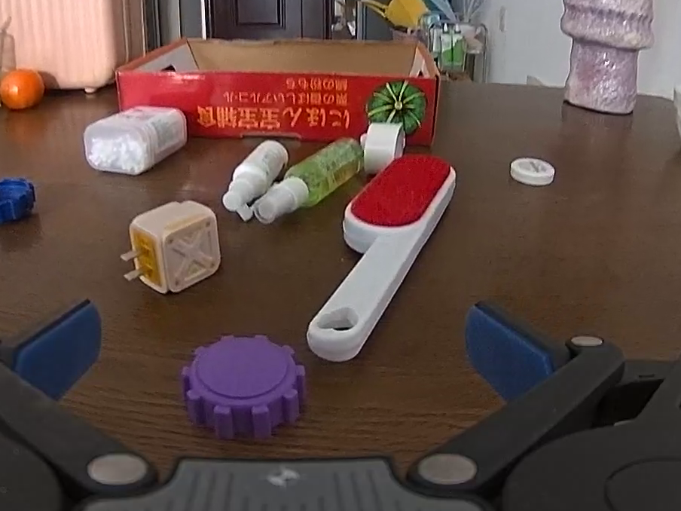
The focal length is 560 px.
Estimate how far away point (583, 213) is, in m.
0.396
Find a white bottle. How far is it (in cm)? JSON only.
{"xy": [264, 163], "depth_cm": 43.4}
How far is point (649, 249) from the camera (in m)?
0.339
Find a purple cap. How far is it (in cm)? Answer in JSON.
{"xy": [243, 385], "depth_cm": 22.1}
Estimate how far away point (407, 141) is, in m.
0.538
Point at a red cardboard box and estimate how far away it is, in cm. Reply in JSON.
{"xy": [302, 89], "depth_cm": 53.2}
